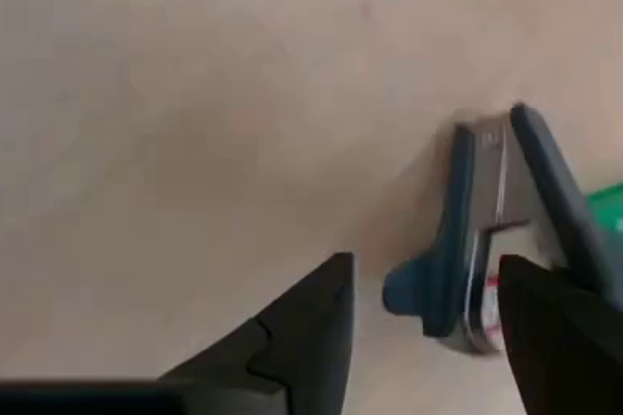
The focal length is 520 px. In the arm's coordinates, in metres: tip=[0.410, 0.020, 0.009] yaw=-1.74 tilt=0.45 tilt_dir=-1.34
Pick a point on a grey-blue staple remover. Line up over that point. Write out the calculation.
Grey-blue staple remover: pixel (490, 231)
Where the gripper would land: (391, 251)
Offset right in the picture: about 0.017 m
Offset up in the picture: about 0.008 m
Picture right, in the arm's axes = (cos(yaw), sin(yaw)) = (cos(-1.74), sin(-1.74)) = (-0.168, -0.986)
Picture up, in the arm's axes = (-sin(yaw), cos(yaw)) = (0.986, -0.168)
Move = offset right * picture right + offset up * picture up = 0.017 * (-0.168, -0.986) + 0.008 * (0.986, -0.168) = (0.005, -0.018) m
New position = tip + move = (0.410, 0.020) + (0.005, -0.018) = (0.415, 0.002) m
Length of the move = sqrt(0.005^2 + (-0.018)^2) = 0.019 m
Lined up already (within 0.02 m)? 0.019 < 0.02, so yes
